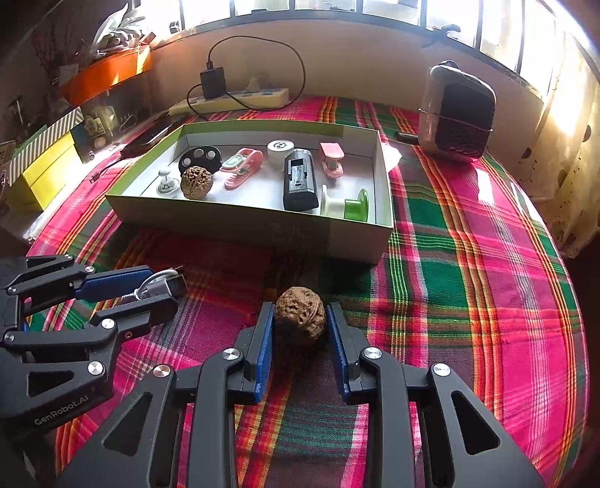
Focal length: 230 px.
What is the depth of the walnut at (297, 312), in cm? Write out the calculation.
Physical span ≈ 2.7 cm
Edges: (278, 298), (323, 331)
Span in the image = √((323 - 278)² + (331 - 298)²) = 56 px
Distance = focal length × physical span / span in the image = 230 × 2.7 / 56 = 11.1 cm
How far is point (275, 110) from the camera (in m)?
0.352
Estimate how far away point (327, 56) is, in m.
0.356
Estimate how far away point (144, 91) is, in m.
0.390
